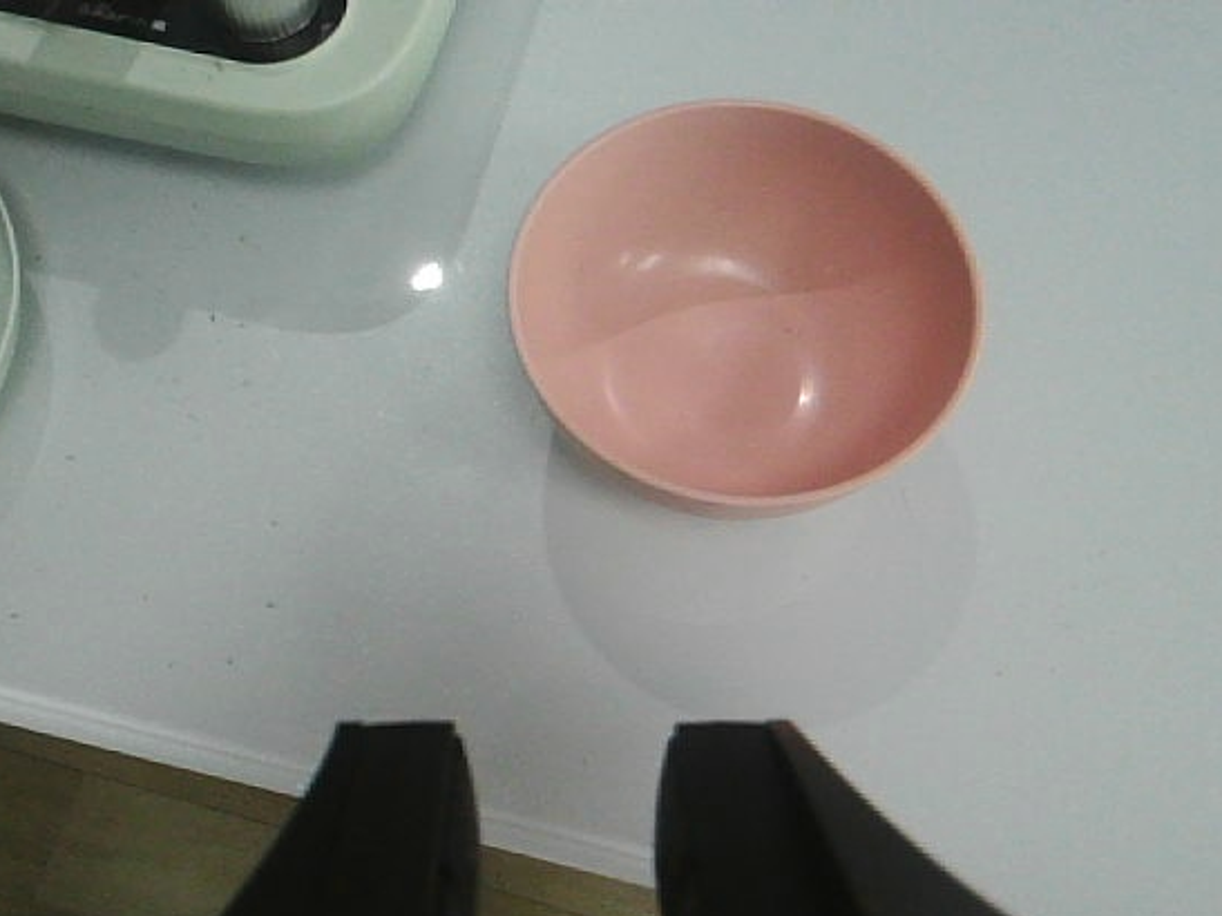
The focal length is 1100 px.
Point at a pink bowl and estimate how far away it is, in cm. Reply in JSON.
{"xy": [742, 296], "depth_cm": 36.8}
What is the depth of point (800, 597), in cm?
34.2
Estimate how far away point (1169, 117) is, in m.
0.409
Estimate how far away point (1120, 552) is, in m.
0.347
